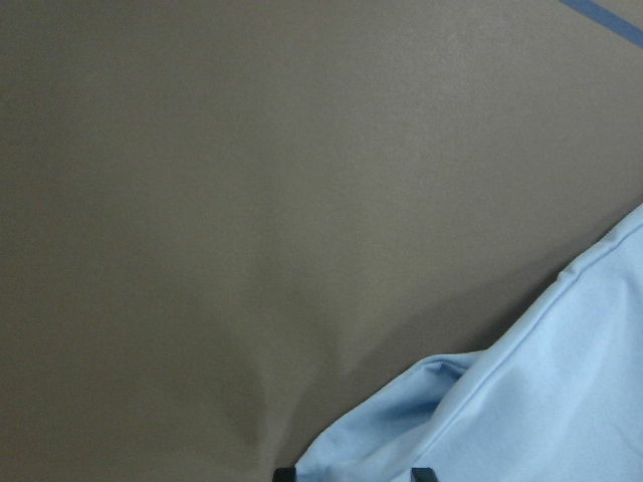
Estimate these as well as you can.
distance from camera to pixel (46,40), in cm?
Depth: 16.6 centimetres.
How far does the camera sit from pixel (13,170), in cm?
Approximately 15.9 centimetres.
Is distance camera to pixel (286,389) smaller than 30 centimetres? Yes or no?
yes
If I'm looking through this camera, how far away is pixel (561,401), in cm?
Estimated at 19.9 centimetres.
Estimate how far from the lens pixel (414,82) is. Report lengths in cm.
Roughly 20.7 centimetres.
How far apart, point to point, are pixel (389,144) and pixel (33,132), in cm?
13.5 centimetres
